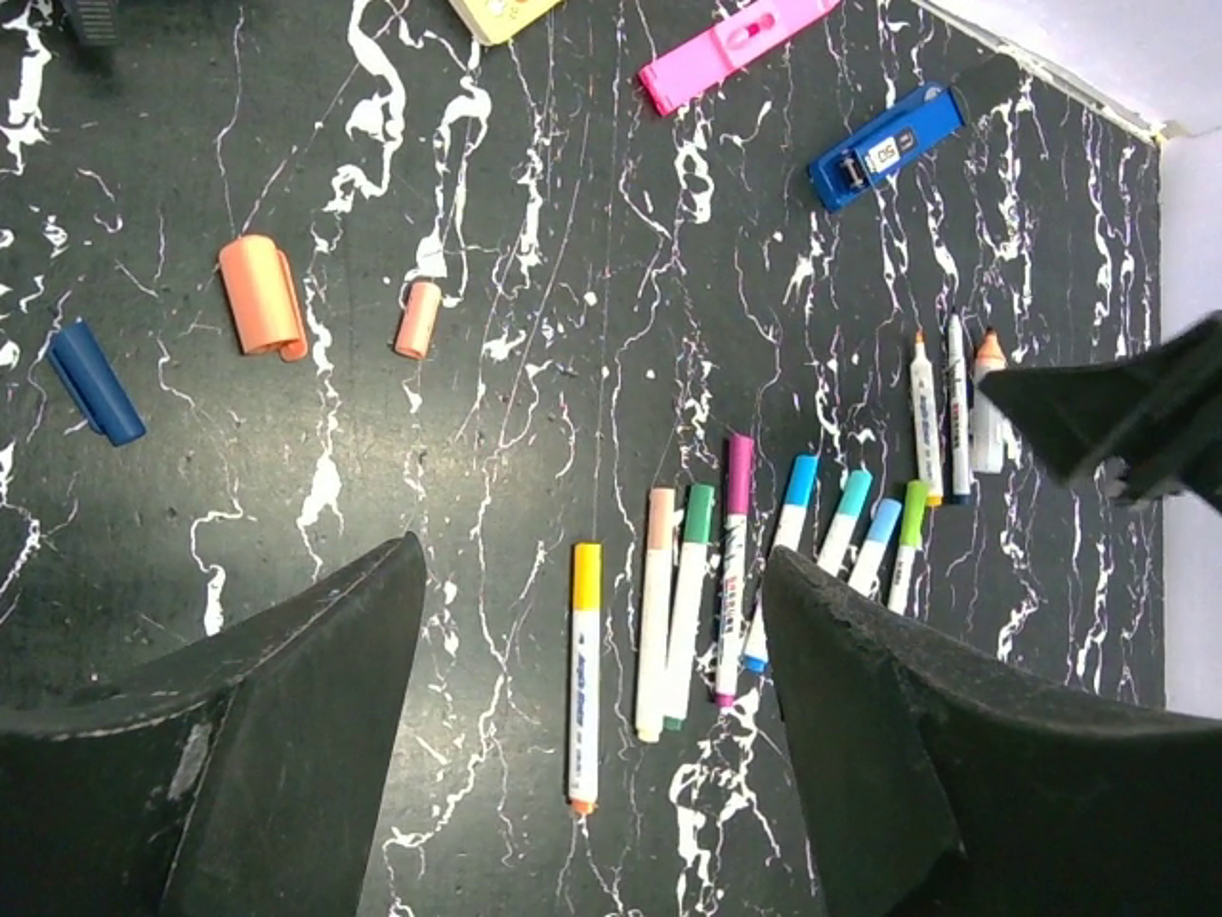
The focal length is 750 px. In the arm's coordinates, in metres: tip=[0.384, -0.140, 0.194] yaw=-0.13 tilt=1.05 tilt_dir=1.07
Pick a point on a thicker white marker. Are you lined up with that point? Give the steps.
Thicker white marker: at (837, 539)
Going straight down, the gripper lands at: (355, 536)
Offset right in the picture ≈ 0.271 m
Offset up in the picture ≈ -0.003 m
Picture right, in the arm's axes = (cos(yaw), sin(yaw)) = (cos(-0.13), sin(-0.13)) = (0.992, -0.130)
Picture up, in the arm's axes = (-sin(yaw), cos(yaw)) = (0.130, 0.992)
Move = offset right * picture right + offset up * picture up = 0.271 * (0.992, -0.130) + (-0.003) * (0.130, 0.992) = (0.268, -0.038) m
Target = tip + move = (0.384, -0.140) + (0.268, -0.038) = (0.652, -0.178) m
Length of the move = sqrt(0.268^2 + (-0.038)^2) = 0.271 m
Lined up (within 0.02 m)? 0.271 >= 0.02, so no
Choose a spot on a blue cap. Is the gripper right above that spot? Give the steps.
Blue cap: at (83, 367)
Going straight down, the gripper lands at: (355, 536)
Offset right in the picture ≈ -0.094 m
Offset up in the picture ≈ 0.057 m
Picture right, in the arm's axes = (cos(yaw), sin(yaw)) = (cos(-0.13), sin(-0.13)) = (0.992, -0.130)
Picture up, in the arm's axes = (-sin(yaw), cos(yaw)) = (0.130, 0.992)
Move = offset right * picture right + offset up * picture up = -0.094 * (0.992, -0.130) + 0.057 * (0.130, 0.992) = (-0.086, 0.069) m
Target = tip + move = (0.384, -0.140) + (-0.086, 0.069) = (0.298, -0.071) m
Length of the move = sqrt((-0.086)^2 + 0.069^2) = 0.110 m
Lined up (within 0.02 m)? 0.110 >= 0.02, so no
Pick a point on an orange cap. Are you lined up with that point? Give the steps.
Orange cap: at (426, 295)
Going straight down, the gripper lands at: (355, 536)
Offset right in the picture ≈ 0.023 m
Offset up in the picture ≈ 0.100 m
Picture right, in the arm's axes = (cos(yaw), sin(yaw)) = (cos(-0.13), sin(-0.13)) = (0.992, -0.130)
Picture up, in the arm's axes = (-sin(yaw), cos(yaw)) = (0.130, 0.992)
Move = offset right * picture right + offset up * picture up = 0.023 * (0.992, -0.130) + 0.100 * (0.130, 0.992) = (0.036, 0.096) m
Target = tip + move = (0.384, -0.140) + (0.036, 0.096) = (0.420, -0.044) m
Length of the move = sqrt(0.036^2 + 0.096^2) = 0.103 m
Lined up (within 0.02 m)? 0.103 >= 0.02, so no
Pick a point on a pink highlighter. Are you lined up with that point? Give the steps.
Pink highlighter: at (697, 65)
Going straight down, the gripper lands at: (355, 536)
Offset right in the picture ≈ 0.166 m
Offset up in the picture ≈ 0.248 m
Picture right, in the arm's axes = (cos(yaw), sin(yaw)) = (cos(-0.13), sin(-0.13)) = (0.992, -0.130)
Picture up, in the arm's axes = (-sin(yaw), cos(yaw)) = (0.130, 0.992)
Move = offset right * picture right + offset up * picture up = 0.166 * (0.992, -0.130) + 0.248 * (0.130, 0.992) = (0.197, 0.224) m
Target = tip + move = (0.384, -0.140) + (0.197, 0.224) = (0.581, 0.084) m
Length of the move = sqrt(0.197^2 + 0.224^2) = 0.298 m
Lined up (within 0.02 m)? 0.298 >= 0.02, so no
